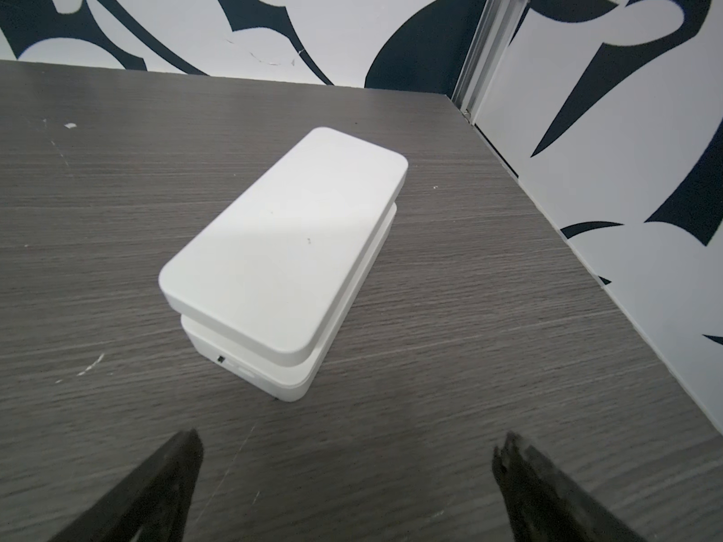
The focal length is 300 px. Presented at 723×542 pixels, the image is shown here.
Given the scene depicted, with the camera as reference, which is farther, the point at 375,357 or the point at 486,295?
the point at 486,295

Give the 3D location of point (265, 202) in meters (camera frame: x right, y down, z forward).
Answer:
(-0.049, -0.032, 0.155)

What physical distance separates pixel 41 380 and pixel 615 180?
0.425 metres

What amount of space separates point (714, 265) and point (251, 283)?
0.317m

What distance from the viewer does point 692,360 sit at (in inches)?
9.39

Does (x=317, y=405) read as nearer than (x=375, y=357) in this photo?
Yes

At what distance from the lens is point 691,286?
23.5 cm

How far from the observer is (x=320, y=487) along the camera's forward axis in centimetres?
13.0

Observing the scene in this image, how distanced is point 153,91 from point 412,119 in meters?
0.288

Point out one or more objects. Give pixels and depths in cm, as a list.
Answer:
- white lidded box [282,243]: 14.0 cm

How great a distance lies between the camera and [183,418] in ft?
0.451

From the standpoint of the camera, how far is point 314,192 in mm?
165

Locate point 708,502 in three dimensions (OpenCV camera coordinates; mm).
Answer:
(177, 110, 155)

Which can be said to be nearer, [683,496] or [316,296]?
[316,296]

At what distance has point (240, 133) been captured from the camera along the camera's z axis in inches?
11.54

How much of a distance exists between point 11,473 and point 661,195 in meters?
0.424

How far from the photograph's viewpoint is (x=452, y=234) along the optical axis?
252 mm

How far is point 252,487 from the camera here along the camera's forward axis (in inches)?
4.99
